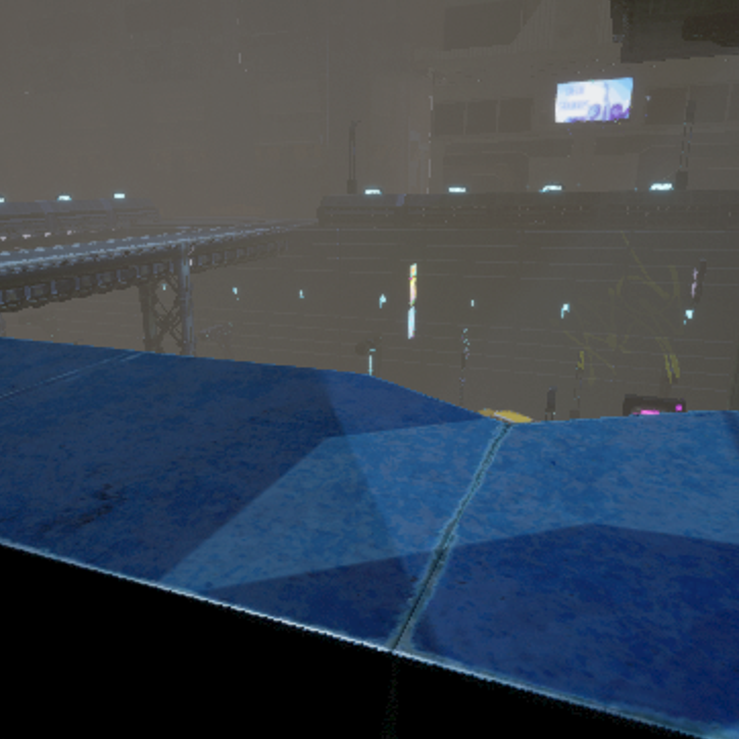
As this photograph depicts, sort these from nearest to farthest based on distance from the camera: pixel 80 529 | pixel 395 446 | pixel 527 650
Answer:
pixel 527 650
pixel 80 529
pixel 395 446

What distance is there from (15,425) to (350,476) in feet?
2.95

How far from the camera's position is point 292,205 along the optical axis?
199ft

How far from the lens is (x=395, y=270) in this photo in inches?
1733

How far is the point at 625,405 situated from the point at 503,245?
16.2 metres

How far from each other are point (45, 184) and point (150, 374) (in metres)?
80.1

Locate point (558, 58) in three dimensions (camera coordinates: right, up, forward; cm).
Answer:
(1456, 2442, 5383)

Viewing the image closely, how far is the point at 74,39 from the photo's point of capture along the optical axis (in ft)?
202

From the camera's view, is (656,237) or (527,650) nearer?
(527,650)

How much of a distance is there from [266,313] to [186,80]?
26.6m

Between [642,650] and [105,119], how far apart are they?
246ft

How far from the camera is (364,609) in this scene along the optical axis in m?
0.90

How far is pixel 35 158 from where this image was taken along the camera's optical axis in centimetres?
7045

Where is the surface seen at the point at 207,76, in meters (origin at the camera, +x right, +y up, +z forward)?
(-15.38, 27.19, 60.85)

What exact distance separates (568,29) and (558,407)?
28.9 meters

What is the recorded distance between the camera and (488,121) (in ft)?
178

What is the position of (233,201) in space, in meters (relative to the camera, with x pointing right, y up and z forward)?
(-13.52, 16.36, 63.53)

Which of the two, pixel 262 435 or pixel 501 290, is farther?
pixel 501 290

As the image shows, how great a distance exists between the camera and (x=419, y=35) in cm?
5725

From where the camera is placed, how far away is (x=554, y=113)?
52240mm

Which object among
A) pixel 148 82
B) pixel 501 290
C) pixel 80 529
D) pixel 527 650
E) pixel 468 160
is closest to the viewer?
pixel 527 650

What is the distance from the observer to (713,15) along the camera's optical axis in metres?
24.2

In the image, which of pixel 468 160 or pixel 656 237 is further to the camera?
pixel 468 160
